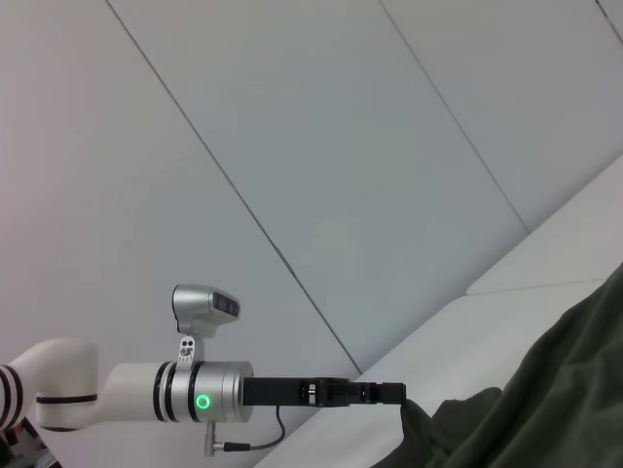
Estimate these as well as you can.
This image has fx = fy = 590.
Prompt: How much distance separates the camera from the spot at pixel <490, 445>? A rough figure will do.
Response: Somewhere near 48 centimeters.

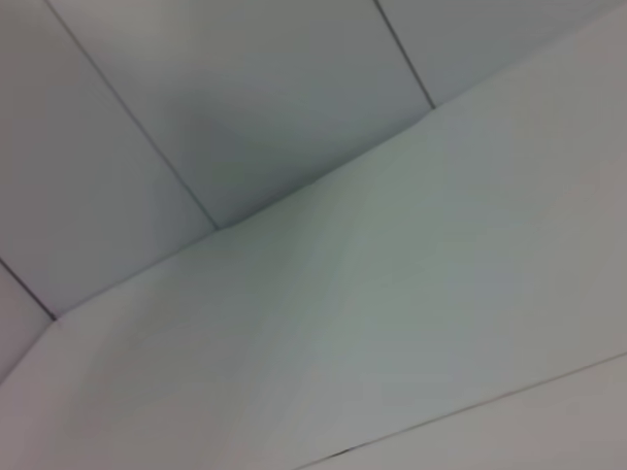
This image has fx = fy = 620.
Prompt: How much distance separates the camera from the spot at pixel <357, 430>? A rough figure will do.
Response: Somewhere near 43 centimeters.

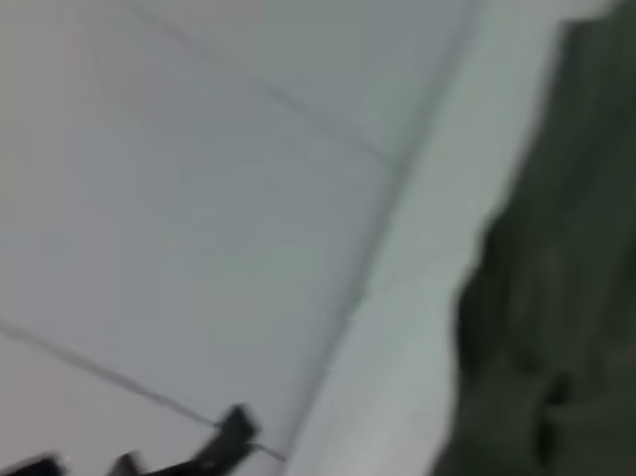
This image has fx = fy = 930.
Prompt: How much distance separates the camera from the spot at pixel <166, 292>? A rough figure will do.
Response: Somewhere near 107 centimeters.

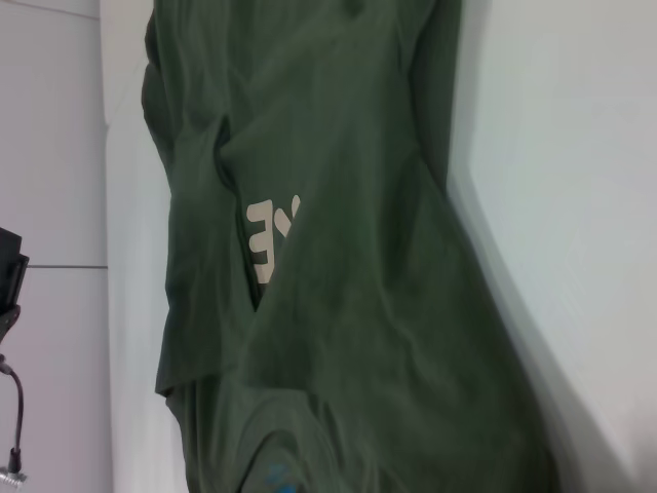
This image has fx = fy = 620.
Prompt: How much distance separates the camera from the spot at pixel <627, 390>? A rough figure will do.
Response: Somewhere near 20 centimeters.

